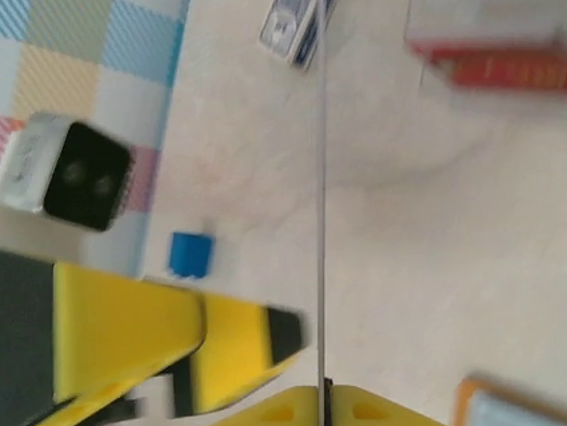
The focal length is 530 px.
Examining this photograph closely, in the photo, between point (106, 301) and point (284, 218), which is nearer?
point (106, 301)

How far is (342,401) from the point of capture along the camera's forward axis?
0.082m

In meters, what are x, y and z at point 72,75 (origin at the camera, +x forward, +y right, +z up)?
(0.655, -0.256, 0.167)

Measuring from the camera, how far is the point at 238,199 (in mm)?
499

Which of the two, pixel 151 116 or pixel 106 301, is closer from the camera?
pixel 106 301

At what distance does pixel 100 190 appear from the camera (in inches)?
9.10

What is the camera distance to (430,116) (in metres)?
0.323

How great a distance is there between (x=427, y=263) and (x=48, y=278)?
0.746 ft

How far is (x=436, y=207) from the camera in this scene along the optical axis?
309mm

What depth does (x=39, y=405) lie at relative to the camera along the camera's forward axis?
0.127 m

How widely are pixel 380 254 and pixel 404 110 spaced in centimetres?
9.6

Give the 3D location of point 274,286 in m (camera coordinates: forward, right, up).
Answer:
(0.434, -0.007, -0.061)

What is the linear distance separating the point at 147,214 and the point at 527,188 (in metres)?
0.561

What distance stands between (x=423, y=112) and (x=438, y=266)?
98 millimetres

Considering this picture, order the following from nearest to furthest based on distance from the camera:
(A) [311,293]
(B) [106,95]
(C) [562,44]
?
(C) [562,44] → (A) [311,293] → (B) [106,95]

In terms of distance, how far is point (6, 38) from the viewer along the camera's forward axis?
0.610 m

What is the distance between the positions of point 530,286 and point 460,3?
176 mm

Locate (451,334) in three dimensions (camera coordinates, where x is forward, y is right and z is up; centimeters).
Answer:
(29.0, 9.5, -6.9)

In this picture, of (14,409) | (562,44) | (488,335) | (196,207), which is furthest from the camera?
(196,207)

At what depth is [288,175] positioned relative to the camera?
43.7 cm

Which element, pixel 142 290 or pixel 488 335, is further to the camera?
pixel 488 335

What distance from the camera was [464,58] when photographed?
257mm
